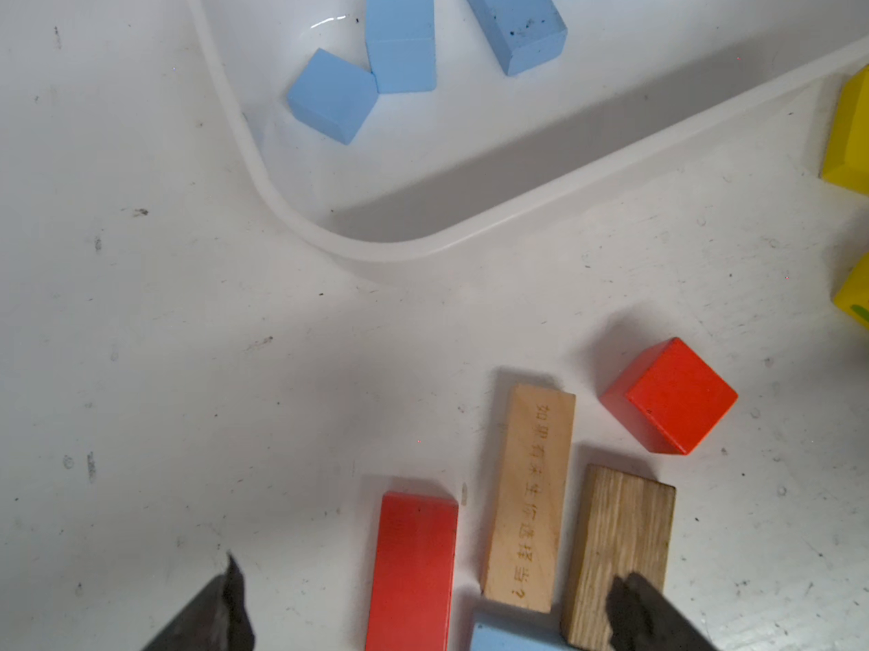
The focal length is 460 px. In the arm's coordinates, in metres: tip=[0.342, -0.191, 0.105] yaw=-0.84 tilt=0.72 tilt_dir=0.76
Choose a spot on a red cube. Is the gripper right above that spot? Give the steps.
Red cube: pixel (669, 394)
Spot straight below the gripper: (428, 534)
Offset right in the image: about 0.086 m
Offset up in the image: about 0.046 m
Image right, in the arm's axes = (cos(yaw), sin(yaw)) = (cos(-0.84), sin(-0.84)) = (0.667, -0.745)
Image up, in the arm's axes = (-sin(yaw), cos(yaw)) = (0.745, 0.667)
Move = offset right * image right + offset up * image up = 0.086 * (0.667, -0.745) + 0.046 * (0.745, 0.667) = (0.092, -0.033) m
Target = tip + move = (0.342, -0.191) + (0.092, -0.033) = (0.434, -0.224) m
Length of the move = sqrt(0.092^2 + (-0.033)^2) = 0.098 m
Lined up (within 0.02 m)? 0.098 >= 0.02, so no
